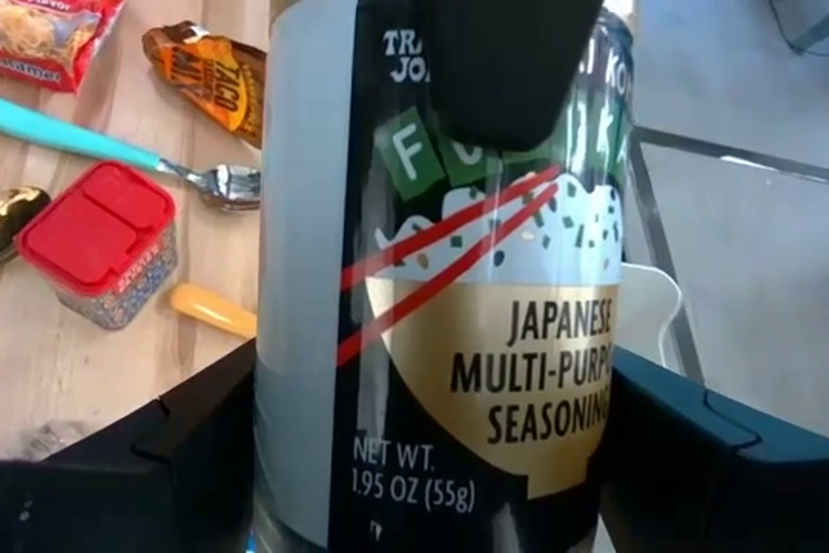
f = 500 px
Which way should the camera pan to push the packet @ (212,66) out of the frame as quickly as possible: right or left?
Right
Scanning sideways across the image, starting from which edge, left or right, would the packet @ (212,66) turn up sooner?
Left
